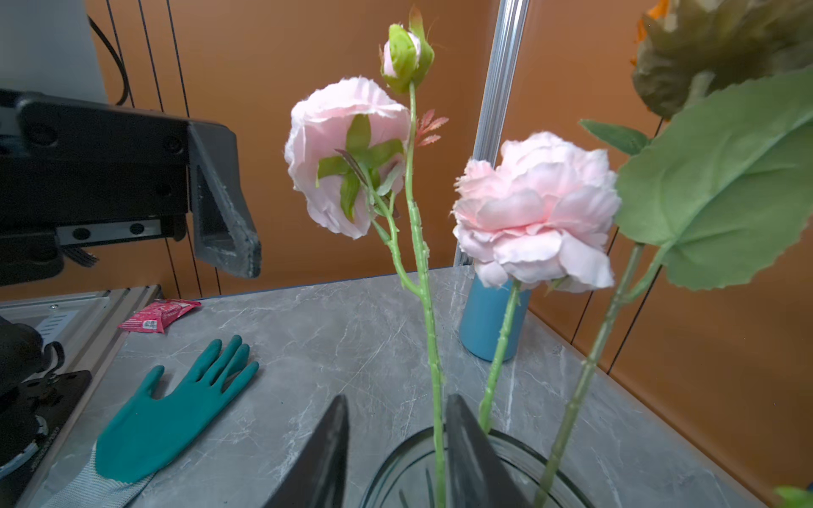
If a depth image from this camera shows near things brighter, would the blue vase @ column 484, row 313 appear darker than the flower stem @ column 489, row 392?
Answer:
Yes
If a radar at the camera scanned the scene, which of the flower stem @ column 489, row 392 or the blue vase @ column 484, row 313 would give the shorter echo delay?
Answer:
The flower stem
